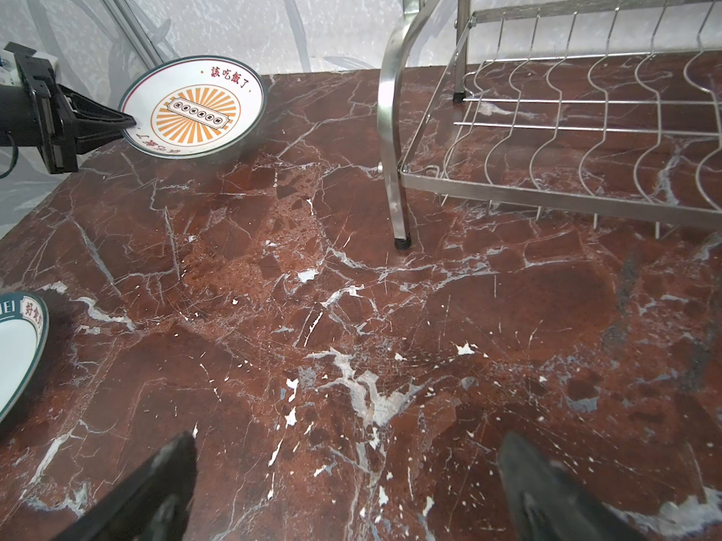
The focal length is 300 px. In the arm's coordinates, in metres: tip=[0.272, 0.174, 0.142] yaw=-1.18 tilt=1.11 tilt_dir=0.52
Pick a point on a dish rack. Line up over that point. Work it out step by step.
Dish rack: pixel (651, 139)
Going straight down, the gripper lands at: (395, 481)
Offset right in the picture ≈ 0.272 m
Offset up in the picture ≈ 0.260 m
Picture right, in the arm's axes = (cos(yaw), sin(yaw)) = (cos(-1.18), sin(-1.18)) = (0.381, -0.925)
Picture up, in the arm's axes = (-sin(yaw), cos(yaw)) = (0.925, 0.381)
Move = offset right × picture right + offset up × picture up = 0.272 × (0.381, -0.925) + 0.260 × (0.925, 0.381) = (0.344, -0.153) m
Goal = tip + move = (0.272, 0.174) + (0.344, -0.153) = (0.616, 0.021) m
Distance to move = √(0.344² + (-0.153)²) = 0.376 m
Lined up before moving (within 0.02 m)? 0.376 ≥ 0.02, so no
